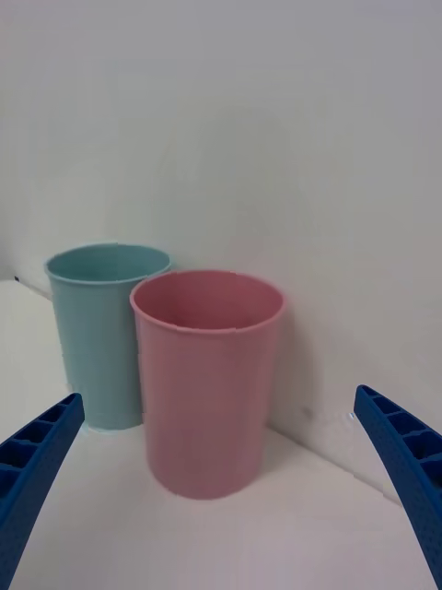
Query: The pink bin — how long is it? (Unit: cm)
Result: About 26.6 centimeters.
Query: Test: the pink bin width greater than 30 centimeters?
Result: Nope.
Query: Guess how far the pink bin is from the lens. (Unit: cm)
Result: About 33.3 centimeters.
